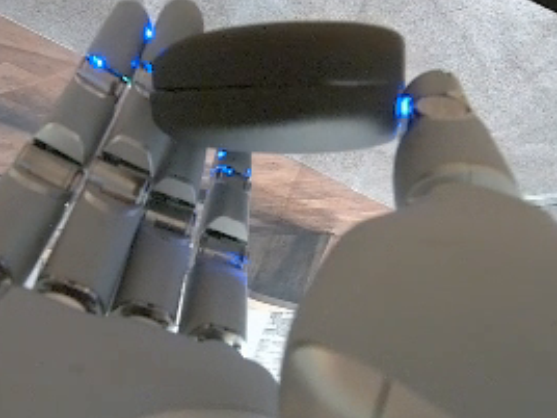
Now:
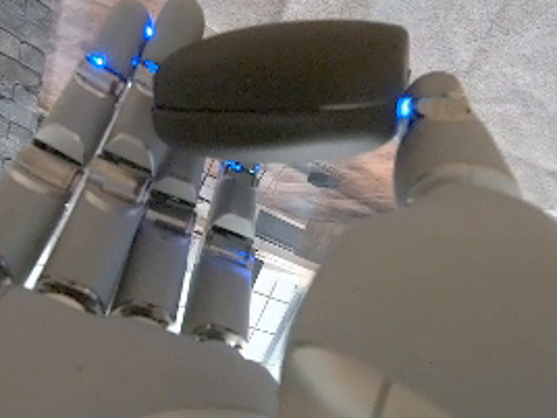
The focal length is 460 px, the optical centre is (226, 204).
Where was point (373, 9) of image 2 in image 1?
[232, 16]
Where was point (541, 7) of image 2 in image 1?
[398, 5]
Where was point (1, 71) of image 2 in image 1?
out of view
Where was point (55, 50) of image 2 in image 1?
out of view
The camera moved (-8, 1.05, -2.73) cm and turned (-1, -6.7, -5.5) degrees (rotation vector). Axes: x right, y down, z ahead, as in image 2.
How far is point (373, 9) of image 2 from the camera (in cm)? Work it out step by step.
Match in image 1: (232, 16)
Lens distortion: small, but non-square pixels can throw off triangulation
Estimated depth ~ 50.1 cm
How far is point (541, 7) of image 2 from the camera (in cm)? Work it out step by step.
Match in image 1: (398, 5)
Lens distortion: small, but non-square pixels can throw off triangulation
Estimated depth ~ 50.1 cm
